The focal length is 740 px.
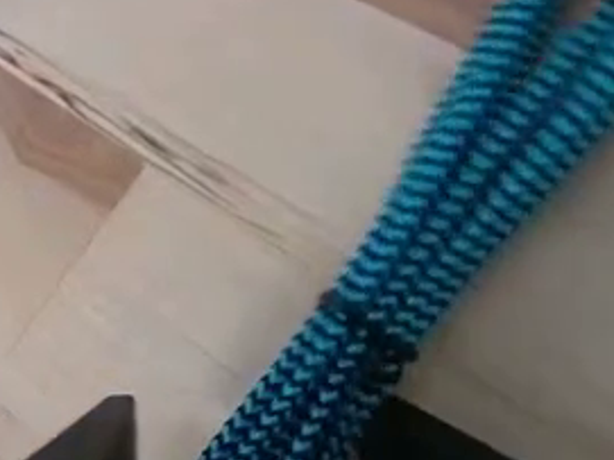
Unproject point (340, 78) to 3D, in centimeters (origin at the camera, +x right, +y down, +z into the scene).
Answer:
(0.4, -2.1, 10.5)

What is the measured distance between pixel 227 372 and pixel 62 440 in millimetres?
24

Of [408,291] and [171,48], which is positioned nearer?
[408,291]

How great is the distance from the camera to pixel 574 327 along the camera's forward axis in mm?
89

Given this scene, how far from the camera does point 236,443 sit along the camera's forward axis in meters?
0.09

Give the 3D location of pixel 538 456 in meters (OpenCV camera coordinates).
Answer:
(0.026, 0.026, 0.086)

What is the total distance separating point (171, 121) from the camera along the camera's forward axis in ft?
0.37

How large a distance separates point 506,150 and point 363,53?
0.089ft

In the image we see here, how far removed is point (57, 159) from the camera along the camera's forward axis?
0.12 meters

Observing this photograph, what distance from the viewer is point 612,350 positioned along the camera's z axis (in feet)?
0.29

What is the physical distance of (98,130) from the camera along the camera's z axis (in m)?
0.12

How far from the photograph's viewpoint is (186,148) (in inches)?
4.33

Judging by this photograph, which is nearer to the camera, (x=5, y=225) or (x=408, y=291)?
(x=408, y=291)

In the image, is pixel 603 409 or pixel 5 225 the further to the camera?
pixel 5 225

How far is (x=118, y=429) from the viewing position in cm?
8.7

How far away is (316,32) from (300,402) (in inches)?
2.10

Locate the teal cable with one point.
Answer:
(472, 200)

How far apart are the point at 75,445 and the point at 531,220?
0.198 ft
